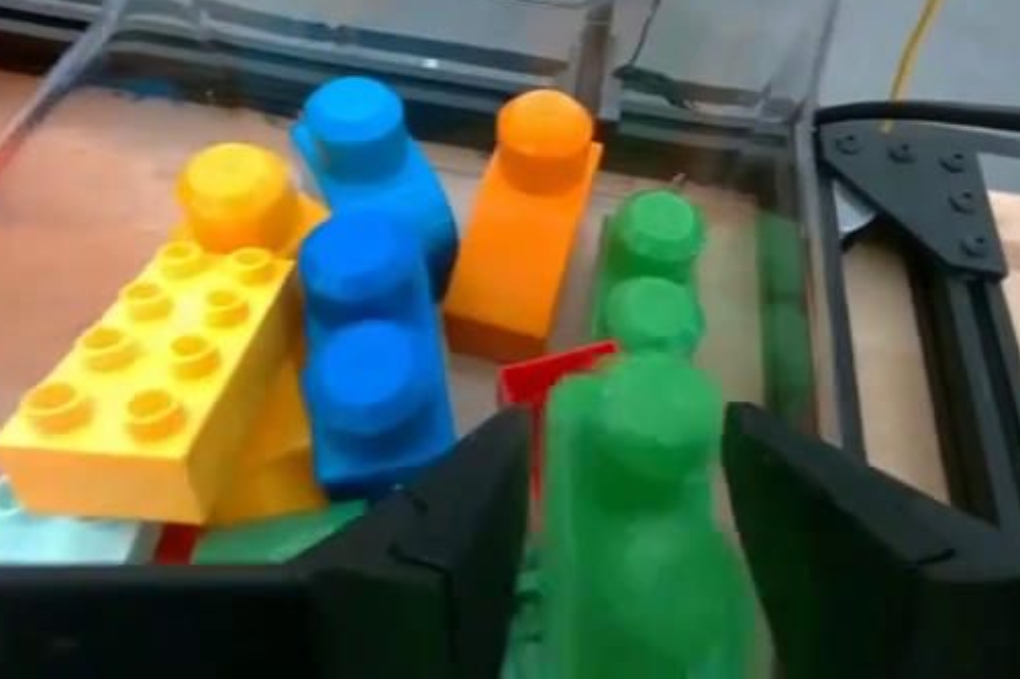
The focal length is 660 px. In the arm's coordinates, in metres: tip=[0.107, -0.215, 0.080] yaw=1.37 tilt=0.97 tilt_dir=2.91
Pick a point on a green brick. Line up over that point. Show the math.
Green brick: at (635, 455)
Where the gripper would land: (622, 442)
Gap right in the image ≈ 0.002 m
Gap up in the image ≈ -0.002 m
Image right, in the arm's axes = (cos(yaw), sin(yaw)) = (cos(1.37), sin(1.37)) = (0.199, 0.980)
Image up, in the arm's axes = (-sin(yaw), cos(yaw)) = (-0.980, 0.199)
Move = gap right × image right + gap up × image up = 0.002 × (0.199, 0.980) + (-0.002) × (-0.980, 0.199) = (0.002, 0.002) m
Target = tip + move = (0.107, -0.215) + (0.002, 0.002) = (0.109, -0.213) m
Length of the move = √(0.002² + 0.002²) = 0.003 m
Lined up to begin with (within 0.02 m)? 0.003 < 0.02, so yes
